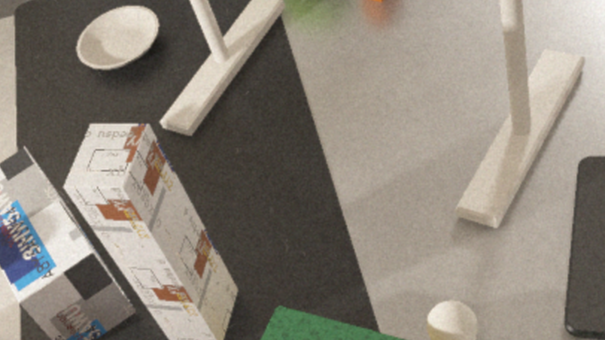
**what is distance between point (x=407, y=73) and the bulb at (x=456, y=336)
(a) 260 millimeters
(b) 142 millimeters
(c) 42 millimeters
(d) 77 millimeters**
(a)

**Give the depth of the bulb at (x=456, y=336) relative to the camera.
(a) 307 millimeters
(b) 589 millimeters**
(b)

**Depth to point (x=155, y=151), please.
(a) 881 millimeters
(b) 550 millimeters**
(b)

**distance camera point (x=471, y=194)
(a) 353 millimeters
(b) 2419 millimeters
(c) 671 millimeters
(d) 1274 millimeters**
(c)

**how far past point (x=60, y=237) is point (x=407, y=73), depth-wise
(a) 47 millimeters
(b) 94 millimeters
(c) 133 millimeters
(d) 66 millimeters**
(c)

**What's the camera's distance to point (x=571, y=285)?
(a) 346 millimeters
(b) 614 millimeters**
(b)

